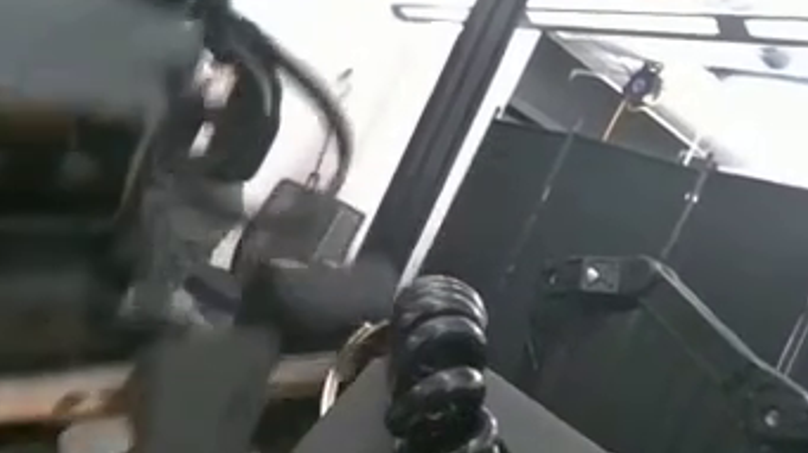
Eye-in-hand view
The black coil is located 29 millimetres from the end effector's fingertips.
